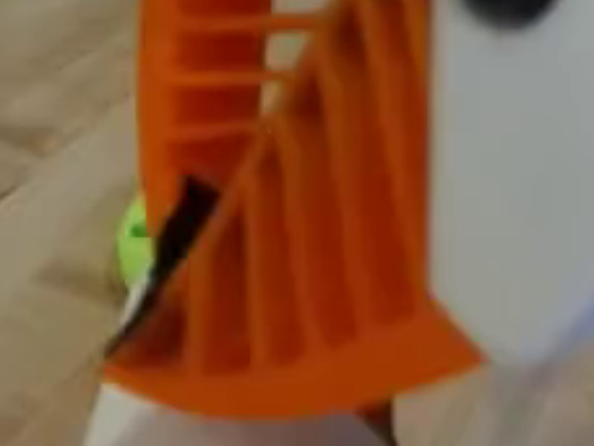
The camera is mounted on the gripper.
Need depth of the spot at pixel (74, 342) from the camera.
a) 66.8 centimetres
b) 20.7 centimetres
c) 37.2 centimetres
d) 119.9 centimetres
c
What's the depth of the spot at pixel (199, 186) in this frame?
a) 14.9 centimetres
b) 7.9 centimetres
c) 4.2 centimetres
a
Can you measure the spot at pixel (277, 207) to the spot at pixel (199, 186)?
a) 1.4 centimetres
b) 0.7 centimetres
c) 2.8 centimetres
c
Which is closer: the spot at pixel (386, 6), the spot at pixel (160, 160)?
a) the spot at pixel (160, 160)
b) the spot at pixel (386, 6)
b
depth of the spot at pixel (407, 288)
a) 3.7 centimetres
b) 6.4 centimetres
c) 11.1 centimetres
d) 2.1 centimetres
c
what is distance of the spot at pixel (277, 207) to the camera
a) 4.5 centimetres
b) 12.4 centimetres
c) 7.5 centimetres
b
For the log: distance between the spot at pixel (407, 288) and the spot at pixel (386, 6)?
a) 5.1 centimetres
b) 3.3 centimetres
b
